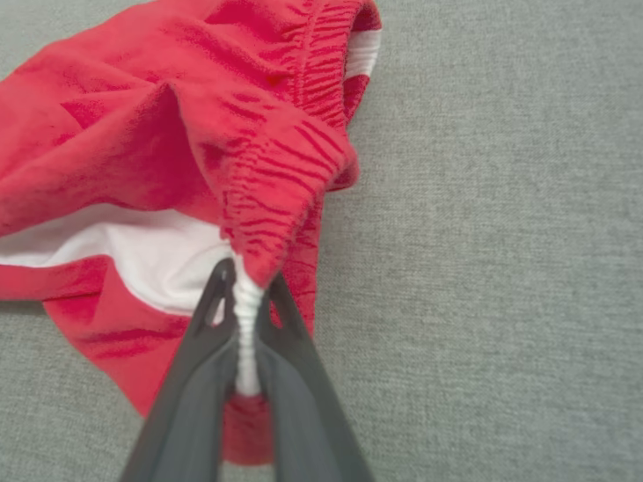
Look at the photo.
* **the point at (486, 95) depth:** 19.7 centimeters
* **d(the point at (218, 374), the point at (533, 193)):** 13.9 centimeters
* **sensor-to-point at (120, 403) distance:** 14.2 centimeters
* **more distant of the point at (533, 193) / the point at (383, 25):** the point at (383, 25)
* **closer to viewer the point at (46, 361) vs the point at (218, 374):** the point at (218, 374)
